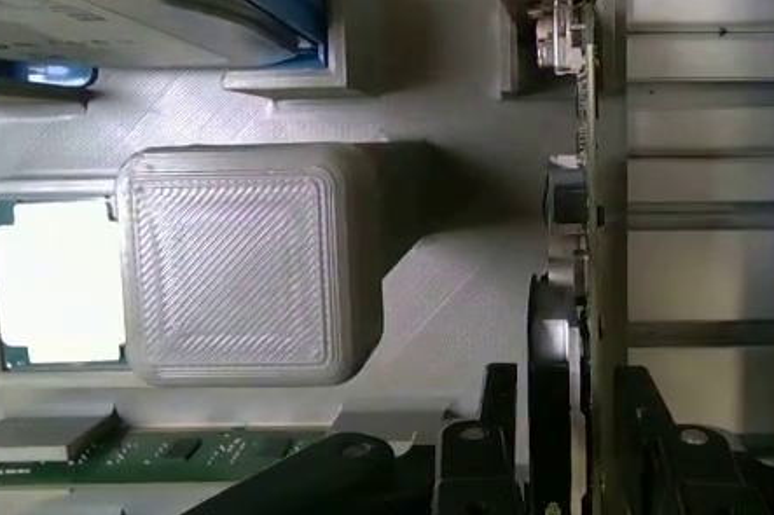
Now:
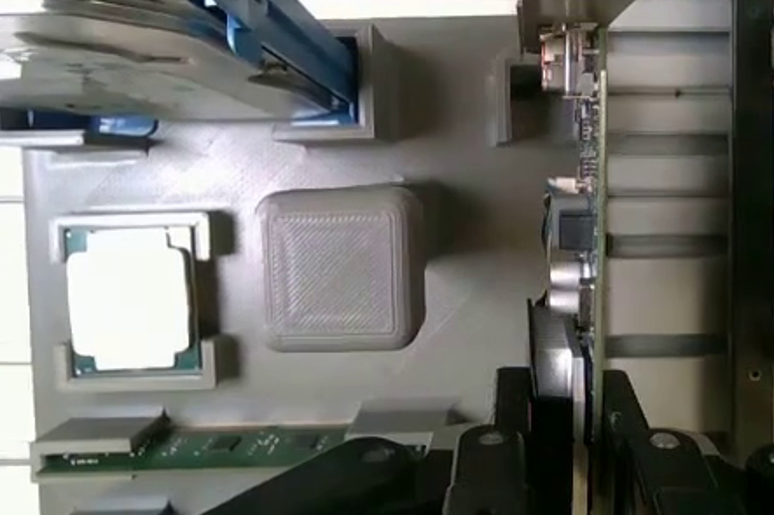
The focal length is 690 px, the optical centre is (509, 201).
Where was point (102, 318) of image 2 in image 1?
[33, 303]
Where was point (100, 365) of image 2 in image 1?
[34, 358]
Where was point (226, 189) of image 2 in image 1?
hidden
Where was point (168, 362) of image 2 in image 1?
[113, 354]
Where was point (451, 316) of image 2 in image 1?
[448, 300]
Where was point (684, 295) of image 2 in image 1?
[726, 275]
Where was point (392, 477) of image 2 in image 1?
on the gripper
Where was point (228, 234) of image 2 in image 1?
hidden
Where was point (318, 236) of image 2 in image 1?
[209, 214]
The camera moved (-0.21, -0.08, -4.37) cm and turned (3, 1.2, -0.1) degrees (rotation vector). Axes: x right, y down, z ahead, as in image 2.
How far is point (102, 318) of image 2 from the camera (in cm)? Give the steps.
Match in image 1: (33, 303)
Lens distortion: small
Corrected for the turn = (33, 303) rotated by (-3, -1.2, 0.1) degrees = (7, 341)
Shift in x = 7 − 102 = -95 px
Pixels from centre = 7 − 509 = -502 px
Depth = (focal length × move right − pixels from centre × move ahead) ÷ shift = (690 × (-0.21) − (-502) × (-4.37)) ÷ (-95) = (-144.9 − 2193.74) ÷ (-95) = -2338.64 ÷ (-95) = 24.6 cm
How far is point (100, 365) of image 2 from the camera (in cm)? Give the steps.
Match in image 1: (34, 358)
Lens distortion: small
Corrected for the turn = (34, 358) rotated by (-3, -1.2, 0.1) degrees = (5, 398)
Shift in x = 5 − 100 = -95 px
Pixels from centre = 5 − 509 = -504 px
Depth = (focal length × move right − pixels from centre × move ahead) ÷ shift = (690 × (-0.21) − (-504) × (-4.37)) ÷ (-95) = (-144.9 − 2202.48) ÷ (-95) = -2347.38 ÷ (-95) = 24.7 cm
